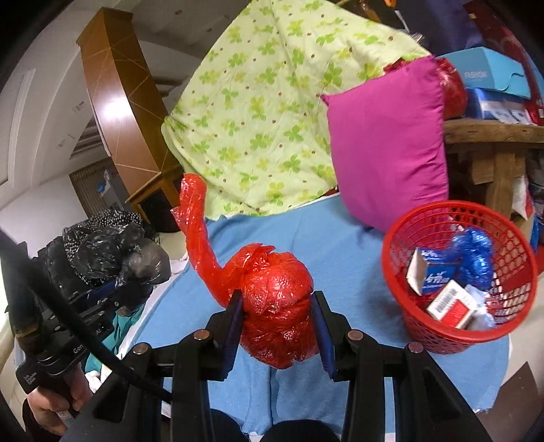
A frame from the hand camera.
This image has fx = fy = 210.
Q1. Give the depth of the black bag seen at (112, 252) relative to the camera.
A1. About 17 centimetres from the camera.

Q2. Could you work out the distance between pixel (387, 301) and the knotted red plastic bag seen at (275, 299)?
A2. Looks like 30 centimetres.

Q3. The blanket seen at (306, 235) nearer to the lens than the knotted red plastic bag seen at (275, 299)?
A3. no

